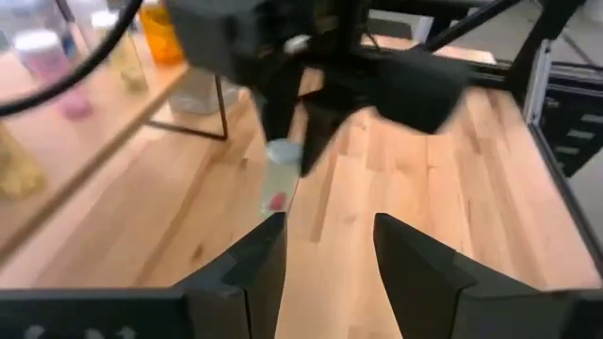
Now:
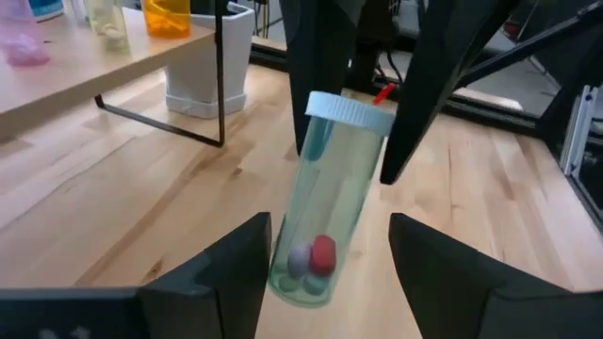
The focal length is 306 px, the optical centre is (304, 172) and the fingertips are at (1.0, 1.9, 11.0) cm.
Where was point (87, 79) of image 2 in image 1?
[122, 125]
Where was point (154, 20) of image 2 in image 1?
[158, 48]
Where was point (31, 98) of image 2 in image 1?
[91, 153]
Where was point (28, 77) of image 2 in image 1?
[83, 129]
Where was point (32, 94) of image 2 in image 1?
[91, 148]
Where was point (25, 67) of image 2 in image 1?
[80, 120]
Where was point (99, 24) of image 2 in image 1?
[121, 66]
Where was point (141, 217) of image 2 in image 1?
[175, 214]
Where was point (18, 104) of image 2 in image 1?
[84, 159]
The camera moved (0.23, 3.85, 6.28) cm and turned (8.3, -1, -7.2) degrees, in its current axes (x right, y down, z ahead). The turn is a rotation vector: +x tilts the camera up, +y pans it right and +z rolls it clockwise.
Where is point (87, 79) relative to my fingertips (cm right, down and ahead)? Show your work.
In image 1: (122, 125)
Lens distortion: small
With the camera's turn undone = (122, 125) rotated by (-8.3, 1, 7.2) degrees = (136, 148)
Disparity in y = 148 - 79 = 69 px
Pixels from centre = 148 - 172 = -24 px
Depth = (focal length * move down - pixels from centre * move ahead) / disparity = (306 * 3.85 - (-24) * 6.28) / 69 = (1178.1 - (-150.72)) / 69 = 1328.82 / 69 = 19.3 cm
Right of the camera ~ -13.9 cm
Down from the camera ~ -5.9 cm
From the fingertips = (right, down, depth) - fingertips = (-13.9, -5.9, 19.3) - (1.0, 1.9, 11.0) = (-14.9, -7.8, 8.3) cm
Is that point where the fingertips would close? no
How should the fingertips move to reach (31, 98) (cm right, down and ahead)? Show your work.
In image 1: (91, 153)
Lens distortion: small
With the camera's turn undone = (91, 153) rotated by (-8.3, 1, 7.2) degrees = (101, 171)
Disparity in y = 171 - 98 = 73 px
Pixels from centre = 171 - 172 = -1 px
Depth = (focal length * move down - pixels from centre * move ahead) / disparity = (306 * 3.85 - (-1) * 6.28) / 73 = (1178.1 - (-6.28)) / 73 = 1184.38 / 73 = 16.2 cm
Right of the camera ~ -14.6 cm
Down from the camera ~ -4.0 cm
From the fingertips = (right, down, depth) - fingertips = (-14.6, -4.0, 16.2) - (1.0, 1.9, 11.0) = (-15.6, -5.9, 5.2) cm
Is that point where the fingertips would close? no
